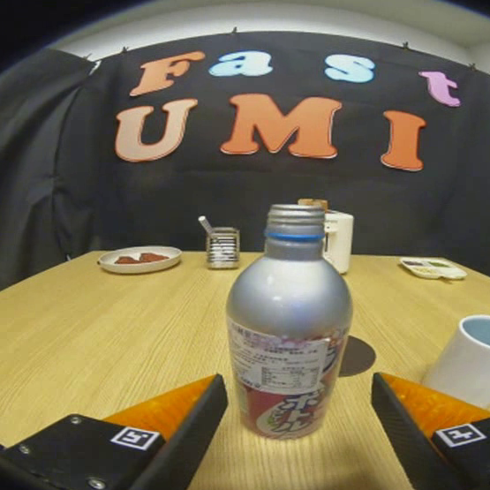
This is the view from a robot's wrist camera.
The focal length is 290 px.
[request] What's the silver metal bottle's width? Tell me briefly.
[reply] 6 centimeters
